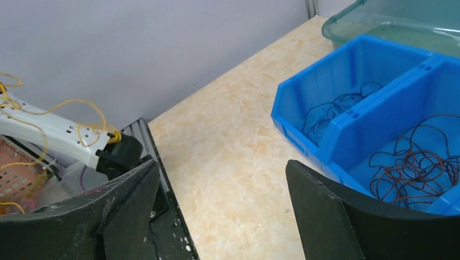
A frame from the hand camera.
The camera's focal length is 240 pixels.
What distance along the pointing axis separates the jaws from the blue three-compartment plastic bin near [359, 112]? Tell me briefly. Around 15.7 centimeters forward.
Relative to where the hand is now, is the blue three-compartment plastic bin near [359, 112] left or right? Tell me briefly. Going by the photo, right.
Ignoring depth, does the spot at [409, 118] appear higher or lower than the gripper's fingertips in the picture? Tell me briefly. The spot at [409, 118] is higher in the picture.
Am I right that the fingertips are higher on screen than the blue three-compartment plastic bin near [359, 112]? No.
